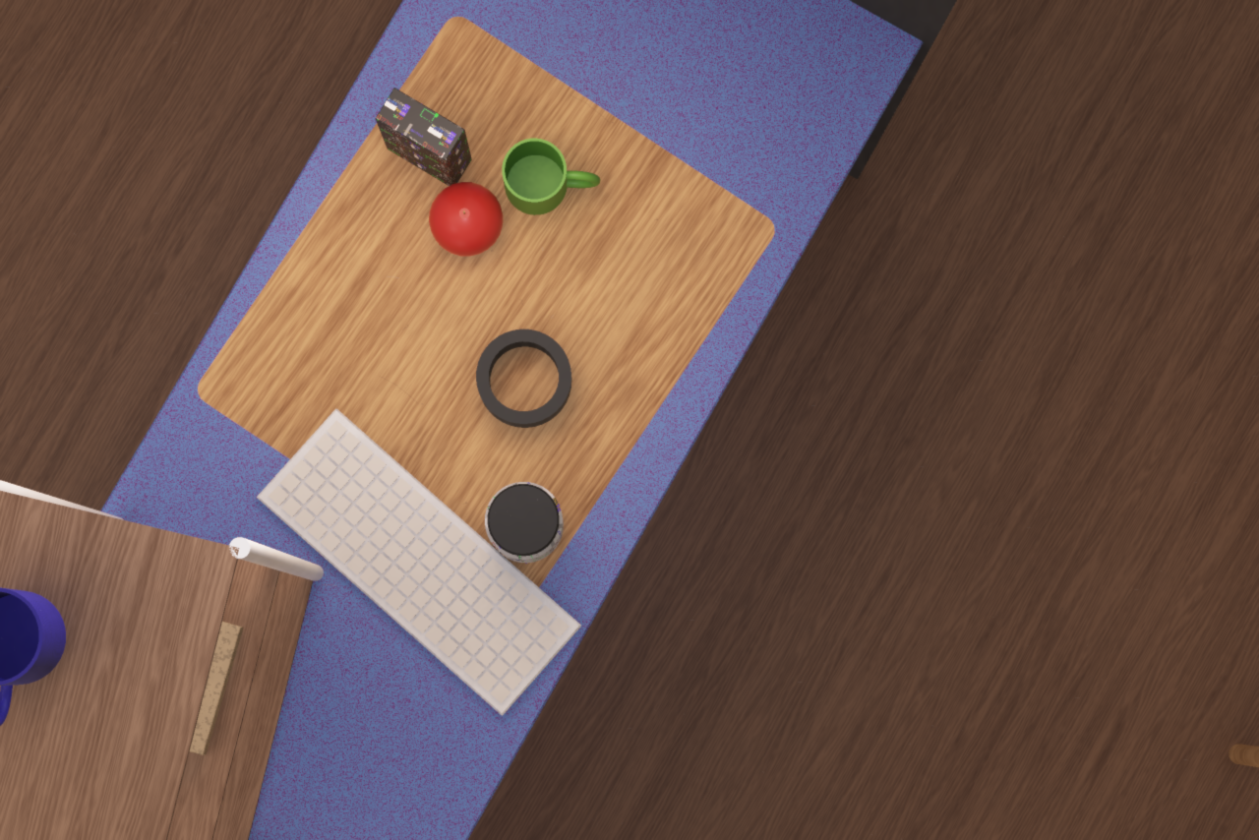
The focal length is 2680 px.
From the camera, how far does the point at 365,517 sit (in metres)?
2.913

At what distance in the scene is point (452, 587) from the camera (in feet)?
9.529

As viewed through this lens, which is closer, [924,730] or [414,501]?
[414,501]

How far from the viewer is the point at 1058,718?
3.740 m

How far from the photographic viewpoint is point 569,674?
373.5 centimetres

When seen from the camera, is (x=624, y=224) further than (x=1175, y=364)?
No

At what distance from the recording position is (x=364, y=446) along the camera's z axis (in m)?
2.917

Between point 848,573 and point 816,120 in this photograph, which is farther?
point 848,573

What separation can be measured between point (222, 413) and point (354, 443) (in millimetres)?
151

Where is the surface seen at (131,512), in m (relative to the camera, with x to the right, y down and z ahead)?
(-0.544, 0.102, 2.924)

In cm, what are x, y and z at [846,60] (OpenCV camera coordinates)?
(24.2, -40.0, 298.1)

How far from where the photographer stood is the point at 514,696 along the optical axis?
9.507 ft

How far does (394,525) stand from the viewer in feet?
9.546

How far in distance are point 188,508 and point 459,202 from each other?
0.448 metres

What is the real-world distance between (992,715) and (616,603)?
54.9cm

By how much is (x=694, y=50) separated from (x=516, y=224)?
10.96 inches

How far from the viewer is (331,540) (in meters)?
2.907
